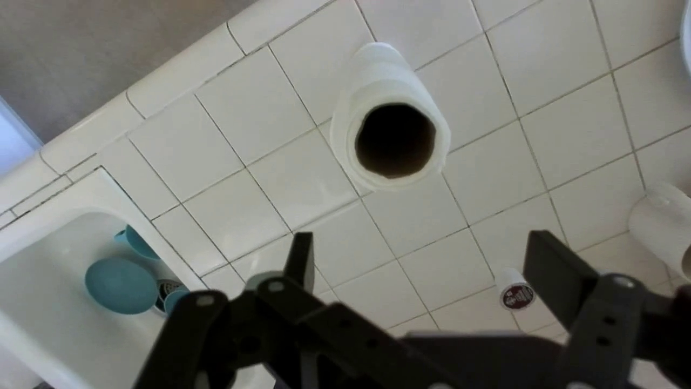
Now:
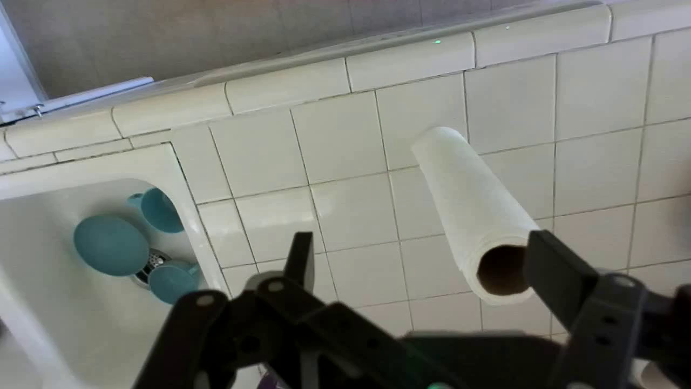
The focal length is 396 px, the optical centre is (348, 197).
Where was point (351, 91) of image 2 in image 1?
[244, 53]
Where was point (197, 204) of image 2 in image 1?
[152, 220]
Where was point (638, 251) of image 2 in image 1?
[638, 127]
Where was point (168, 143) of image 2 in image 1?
[100, 168]
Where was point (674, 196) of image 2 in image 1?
[655, 48]
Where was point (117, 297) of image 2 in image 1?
[147, 333]
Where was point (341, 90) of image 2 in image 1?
[235, 57]
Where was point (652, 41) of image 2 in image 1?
out of view
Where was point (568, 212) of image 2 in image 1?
[534, 107]
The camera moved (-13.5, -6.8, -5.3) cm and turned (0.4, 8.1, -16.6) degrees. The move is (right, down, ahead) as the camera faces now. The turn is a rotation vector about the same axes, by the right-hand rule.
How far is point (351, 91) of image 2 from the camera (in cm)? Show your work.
Match in image 1: (244, 53)
Lens distortion: small
Without the rotation = (244, 53) rotated by (-0.4, -8.1, 16.6) degrees = (231, 17)
Parallax in x = 231 - 351 = -120 px
Pixels from centre = 231 - 348 = -117 px
Depth = (focal length × move right - pixels from centre × move ahead) / parallax = (396 × (-13.5) - (-117) × (-5.3)) / (-120) = (-5346 - 620.1) / (-120) = -5966.1 / (-120) = 49.7 cm
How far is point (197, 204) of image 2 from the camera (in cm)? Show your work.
Match in image 1: (152, 220)
Lens distortion: small
Without the rotation = (152, 220) rotated by (-0.4, -8.1, 16.6) degrees = (79, 154)
Parallax in x = 79 - 197 = -118 px
Pixels from centre = 79 - 348 = -269 px
Depth = (focal length × move right - pixels from centre × move ahead) / parallax = (396 × (-13.5) - (-269) × (-5.3)) / (-118) = (-5346 - 1425.7) / (-118) = -6771.7 / (-118) = 57.4 cm
